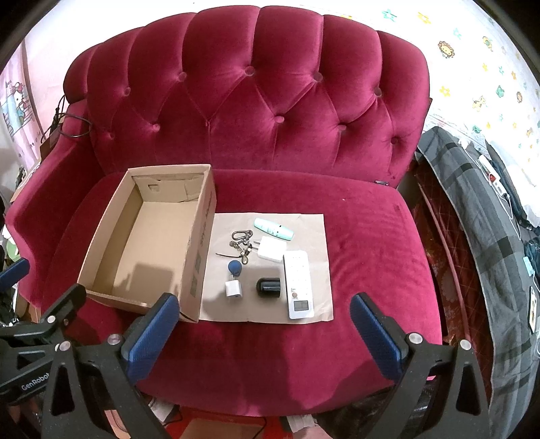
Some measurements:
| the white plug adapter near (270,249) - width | 0.051 m |
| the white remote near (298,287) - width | 0.050 m |
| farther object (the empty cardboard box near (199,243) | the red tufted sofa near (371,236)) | The red tufted sofa |
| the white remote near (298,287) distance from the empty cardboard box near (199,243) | 0.198 m |
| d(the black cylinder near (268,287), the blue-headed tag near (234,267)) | 0.086 m |
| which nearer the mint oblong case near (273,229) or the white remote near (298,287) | The white remote |
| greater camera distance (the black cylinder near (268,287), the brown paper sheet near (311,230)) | The brown paper sheet |
